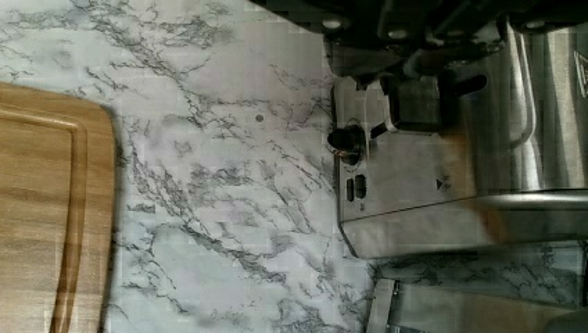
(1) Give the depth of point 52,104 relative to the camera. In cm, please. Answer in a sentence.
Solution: Looking through the camera, point 52,104 is about 27.9 cm away.
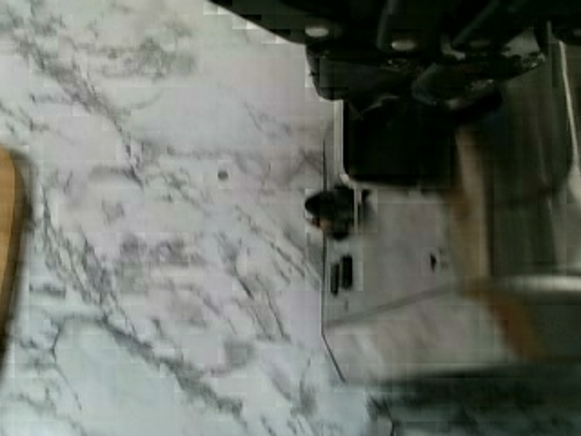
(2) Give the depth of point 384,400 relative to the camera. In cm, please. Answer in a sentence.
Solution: Looking through the camera, point 384,400 is about 31.0 cm away.
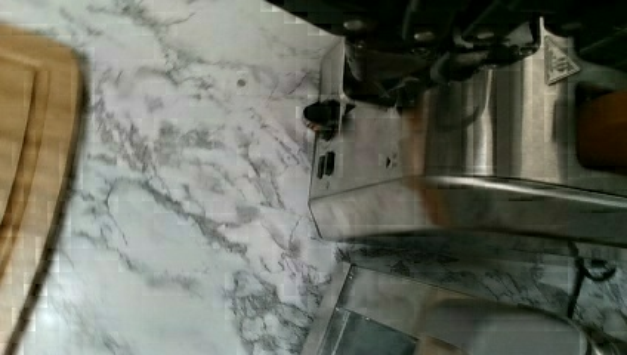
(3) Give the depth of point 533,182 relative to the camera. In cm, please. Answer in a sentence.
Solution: Looking through the camera, point 533,182 is about 18.7 cm away.
